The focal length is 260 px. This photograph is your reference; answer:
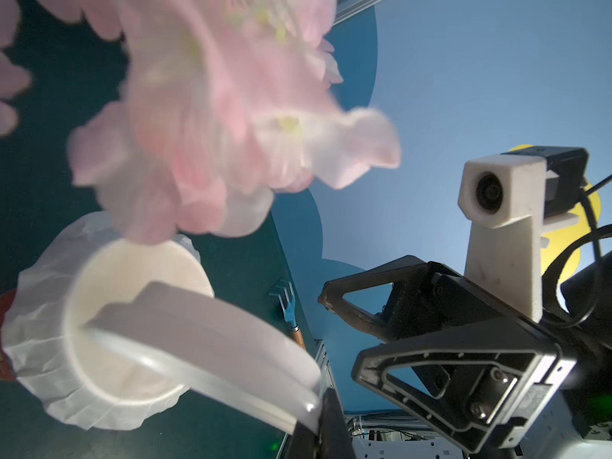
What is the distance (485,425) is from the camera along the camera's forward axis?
11.4cm

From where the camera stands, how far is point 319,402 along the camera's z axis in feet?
0.25

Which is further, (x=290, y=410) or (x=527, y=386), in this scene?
(x=527, y=386)

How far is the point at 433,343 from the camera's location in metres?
0.12

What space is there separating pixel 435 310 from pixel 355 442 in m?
0.50

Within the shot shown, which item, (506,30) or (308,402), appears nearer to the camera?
(308,402)

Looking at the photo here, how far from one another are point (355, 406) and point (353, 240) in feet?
1.70

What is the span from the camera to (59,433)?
8.95 inches

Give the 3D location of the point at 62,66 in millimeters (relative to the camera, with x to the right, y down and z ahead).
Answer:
(-249, -157, 287)

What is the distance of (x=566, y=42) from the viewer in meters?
0.40

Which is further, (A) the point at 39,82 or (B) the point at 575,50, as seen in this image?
(B) the point at 575,50

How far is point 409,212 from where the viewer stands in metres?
0.56

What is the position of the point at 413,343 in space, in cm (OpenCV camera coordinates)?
(5.3, 5.3, 12.2)

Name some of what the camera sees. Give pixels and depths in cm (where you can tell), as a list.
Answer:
- crinkled leak-proof paper (44, 349): 11.0 cm
- blue hand rake (286, 304): 60.0 cm
- white plastic lid (210, 329)

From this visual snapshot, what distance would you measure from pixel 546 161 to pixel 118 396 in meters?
0.24

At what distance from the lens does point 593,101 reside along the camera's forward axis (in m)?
0.41

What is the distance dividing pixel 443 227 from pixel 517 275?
1.483 feet

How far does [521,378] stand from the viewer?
0.367ft
